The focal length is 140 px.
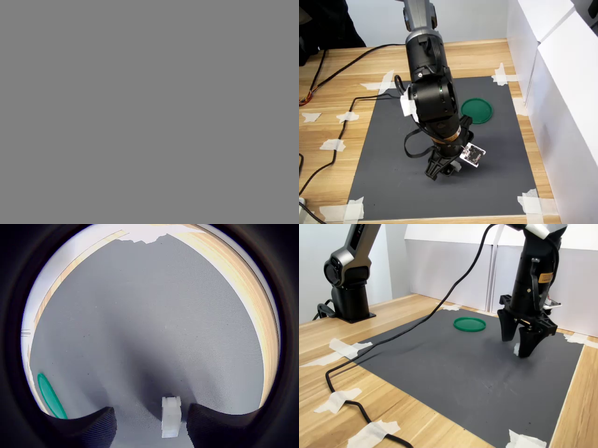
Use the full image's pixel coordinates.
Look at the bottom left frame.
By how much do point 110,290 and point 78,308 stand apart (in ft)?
0.103

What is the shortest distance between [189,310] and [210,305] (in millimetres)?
17

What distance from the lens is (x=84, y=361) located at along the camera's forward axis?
0.284 ft

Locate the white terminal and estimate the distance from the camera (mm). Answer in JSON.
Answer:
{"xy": [171, 416], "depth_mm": 58}

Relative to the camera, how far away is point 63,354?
90 millimetres

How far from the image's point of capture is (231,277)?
78 millimetres

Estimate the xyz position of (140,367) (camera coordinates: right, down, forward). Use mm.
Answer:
(-6, 17, 82)

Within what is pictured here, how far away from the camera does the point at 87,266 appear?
0.092 meters

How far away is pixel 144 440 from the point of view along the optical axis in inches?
3.09

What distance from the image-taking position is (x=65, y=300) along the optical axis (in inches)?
3.64

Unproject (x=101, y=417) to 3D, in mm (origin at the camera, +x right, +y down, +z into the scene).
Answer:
(-28, 44, 54)

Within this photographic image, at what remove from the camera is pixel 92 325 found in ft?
0.285

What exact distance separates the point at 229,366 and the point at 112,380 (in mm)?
83

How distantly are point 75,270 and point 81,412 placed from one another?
15.0cm

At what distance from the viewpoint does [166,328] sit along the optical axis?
0.268 ft
